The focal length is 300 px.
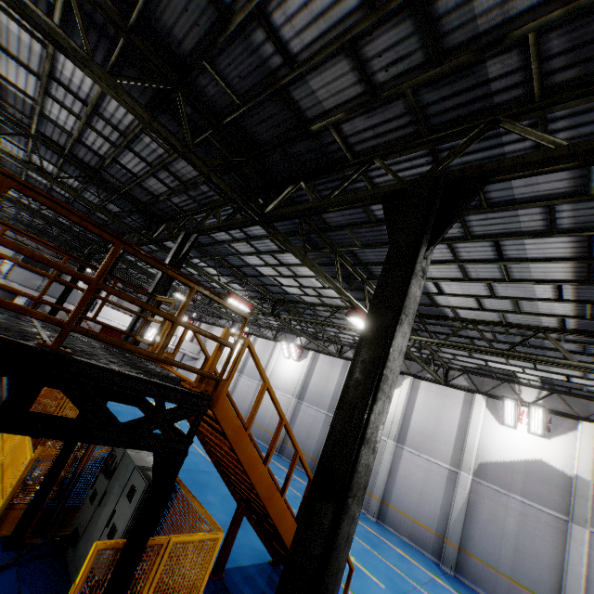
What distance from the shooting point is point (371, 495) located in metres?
16.5

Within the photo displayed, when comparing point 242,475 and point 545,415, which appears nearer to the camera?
point 242,475

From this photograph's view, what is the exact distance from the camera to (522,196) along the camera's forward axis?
5191mm

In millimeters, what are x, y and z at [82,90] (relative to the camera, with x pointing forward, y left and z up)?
(7023, 5081, 4883)

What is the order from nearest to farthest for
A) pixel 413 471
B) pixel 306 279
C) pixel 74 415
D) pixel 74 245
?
pixel 74 415, pixel 306 279, pixel 413 471, pixel 74 245

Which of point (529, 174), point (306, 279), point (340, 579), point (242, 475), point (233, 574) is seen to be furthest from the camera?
point (306, 279)

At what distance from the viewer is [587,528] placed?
1141 cm

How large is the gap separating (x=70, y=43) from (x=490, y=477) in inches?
785

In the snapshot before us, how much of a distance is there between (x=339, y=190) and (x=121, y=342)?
445 centimetres

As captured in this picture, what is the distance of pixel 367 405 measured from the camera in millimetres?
3178

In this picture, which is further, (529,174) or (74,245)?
(74,245)

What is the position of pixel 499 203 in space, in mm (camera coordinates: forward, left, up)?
(5520, -3769, 1733)

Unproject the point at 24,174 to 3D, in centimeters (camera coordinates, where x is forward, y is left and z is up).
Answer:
(1409, 1292, 579)

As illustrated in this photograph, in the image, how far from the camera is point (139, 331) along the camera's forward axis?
22.5ft

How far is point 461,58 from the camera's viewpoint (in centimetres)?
366

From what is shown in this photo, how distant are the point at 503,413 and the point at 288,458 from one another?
13.9 meters

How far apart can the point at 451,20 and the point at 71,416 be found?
1332cm

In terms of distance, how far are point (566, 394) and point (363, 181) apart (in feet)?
48.7

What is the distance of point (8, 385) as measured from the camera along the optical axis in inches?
132

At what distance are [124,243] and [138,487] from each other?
4847 millimetres

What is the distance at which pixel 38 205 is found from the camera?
60.8 feet

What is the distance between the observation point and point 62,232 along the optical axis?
944 inches

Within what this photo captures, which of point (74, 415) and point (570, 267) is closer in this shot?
point (570, 267)
